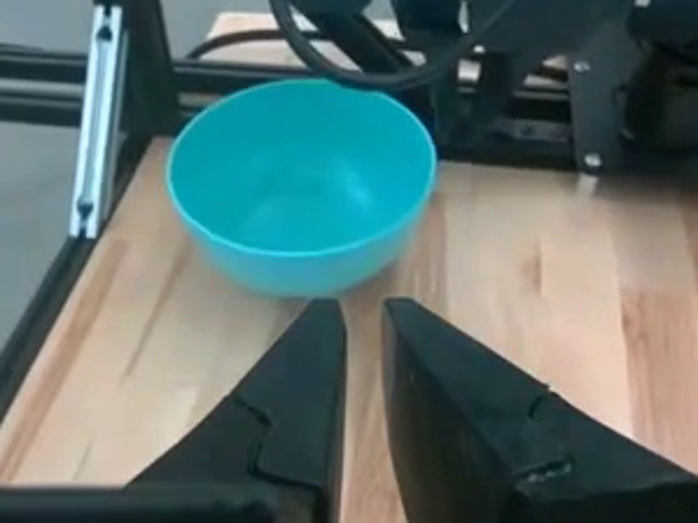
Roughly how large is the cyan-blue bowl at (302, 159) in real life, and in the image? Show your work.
True size ≈ 14.6 cm
Edges: (169, 187), (433, 187)
Size in pixels = 433 - 169 = 264 px
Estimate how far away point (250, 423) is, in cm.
6.7
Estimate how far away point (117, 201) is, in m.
0.515
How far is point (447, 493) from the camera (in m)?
0.079
